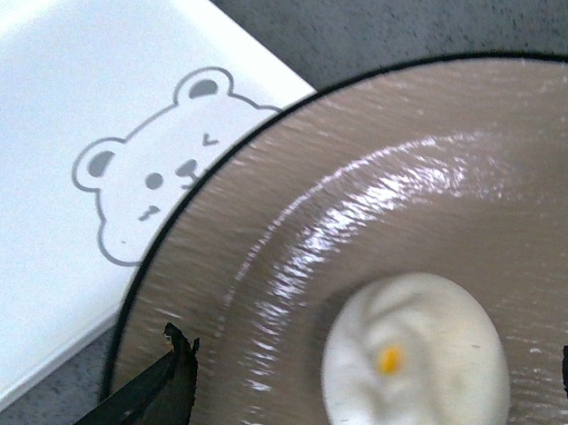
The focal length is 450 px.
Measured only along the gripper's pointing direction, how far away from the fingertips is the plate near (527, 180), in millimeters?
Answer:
Close to 72 mm.
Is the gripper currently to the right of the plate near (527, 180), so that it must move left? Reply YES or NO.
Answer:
NO
